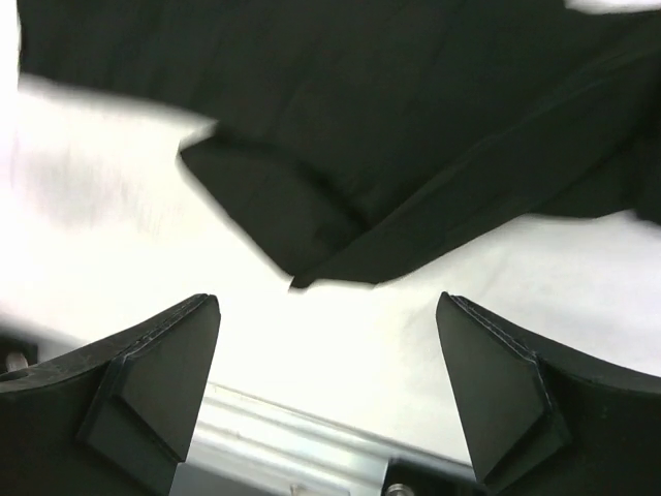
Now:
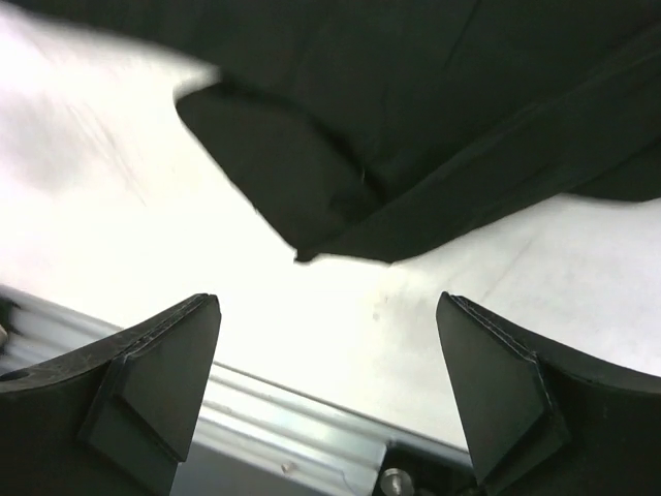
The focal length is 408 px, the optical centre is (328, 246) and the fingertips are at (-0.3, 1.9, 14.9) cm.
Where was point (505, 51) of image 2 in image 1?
[461, 94]
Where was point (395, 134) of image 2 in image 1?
[371, 171]
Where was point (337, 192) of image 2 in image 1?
[322, 225]
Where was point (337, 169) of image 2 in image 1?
[320, 205]
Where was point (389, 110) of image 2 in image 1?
[364, 151]
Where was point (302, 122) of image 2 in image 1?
[287, 167]
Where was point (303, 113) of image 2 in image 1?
[289, 158]
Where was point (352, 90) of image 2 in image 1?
[330, 136]
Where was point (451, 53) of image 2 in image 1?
[414, 100]
